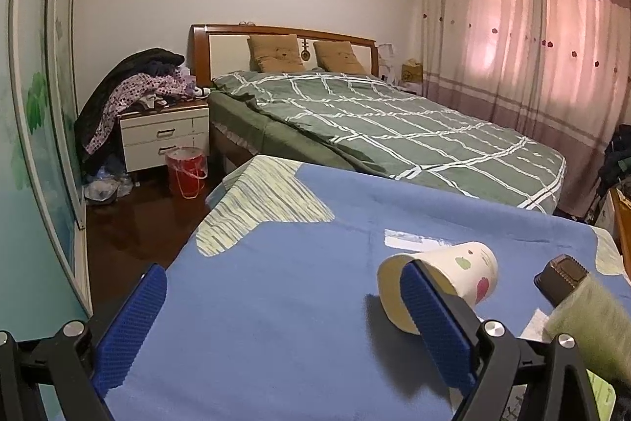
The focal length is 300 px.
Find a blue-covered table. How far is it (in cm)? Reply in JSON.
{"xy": [258, 352], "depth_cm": 18.1}
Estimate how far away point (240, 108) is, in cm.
167.6
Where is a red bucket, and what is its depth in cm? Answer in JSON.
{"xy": [185, 171], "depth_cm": 173.4}
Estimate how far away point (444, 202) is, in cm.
33.5
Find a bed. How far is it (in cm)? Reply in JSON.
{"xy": [380, 127], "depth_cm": 138.4}
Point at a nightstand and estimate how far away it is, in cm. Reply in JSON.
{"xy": [165, 136], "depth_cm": 177.5}
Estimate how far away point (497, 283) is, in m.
0.234
